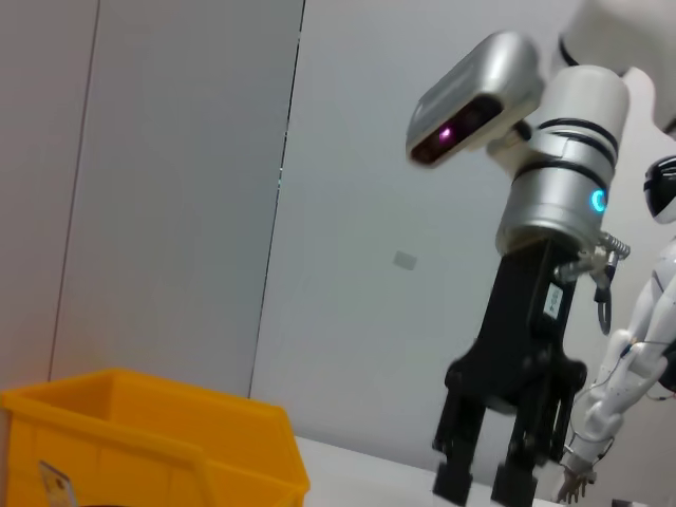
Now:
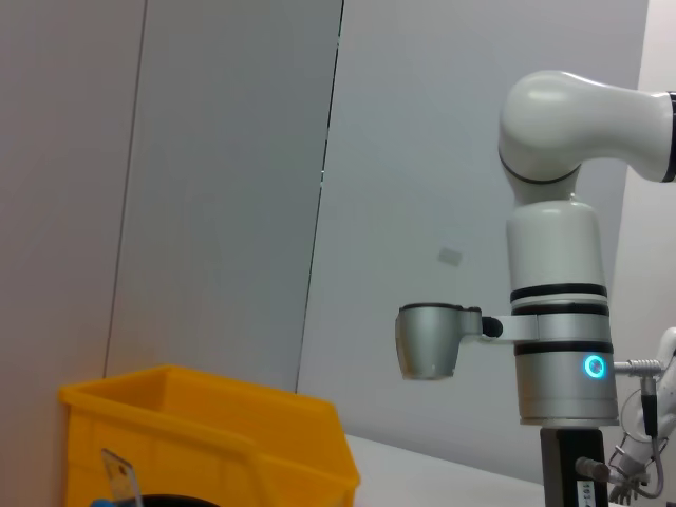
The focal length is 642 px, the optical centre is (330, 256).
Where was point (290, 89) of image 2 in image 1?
[248, 89]
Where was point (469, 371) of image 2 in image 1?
[422, 374]
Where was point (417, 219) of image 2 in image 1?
[374, 223]
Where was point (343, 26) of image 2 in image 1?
[303, 28]
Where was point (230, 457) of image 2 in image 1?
[177, 466]
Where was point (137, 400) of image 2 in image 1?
[83, 405]
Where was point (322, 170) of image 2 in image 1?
[281, 169]
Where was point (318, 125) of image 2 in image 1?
[276, 126]
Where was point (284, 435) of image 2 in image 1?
[234, 441]
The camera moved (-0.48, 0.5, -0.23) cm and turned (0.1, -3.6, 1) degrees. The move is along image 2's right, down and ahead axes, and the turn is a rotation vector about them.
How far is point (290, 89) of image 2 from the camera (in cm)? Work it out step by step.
In image 1: (248, 89)
Lens distortion: small
Without the rotation = (248, 89) rotated by (-0.1, 3.6, -1) degrees = (286, 92)
Disparity in x = 286 - 290 = -4 px, too small to triangulate
Estimated depth ≈ 81.7 cm
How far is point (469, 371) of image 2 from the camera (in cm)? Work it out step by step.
In image 1: (422, 374)
Lens distortion: small
Without the rotation = (422, 374) rotated by (-0.1, 3.6, -1) degrees = (466, 374)
Disparity in x = 466 - 469 = -3 px, too small to triangulate
Estimated depth ≈ 86.8 cm
